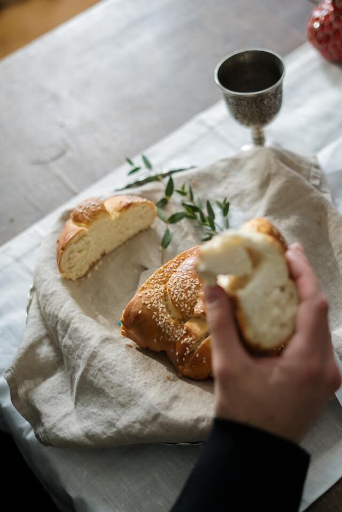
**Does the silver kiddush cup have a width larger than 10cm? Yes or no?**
No.

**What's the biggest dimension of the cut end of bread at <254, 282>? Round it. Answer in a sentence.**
Based on the photo, the length of the cut end of bread at <254, 282> is estimated at 10cm.

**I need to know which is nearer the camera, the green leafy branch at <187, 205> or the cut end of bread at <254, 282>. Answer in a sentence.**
Looking at the green leafy branch at <187, 205> and the cut end of bread at <254, 282>, the camera sits closer to the cut end of bread.

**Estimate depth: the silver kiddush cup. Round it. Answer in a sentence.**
The range from the camera to the silver kiddush cup is 94cm.

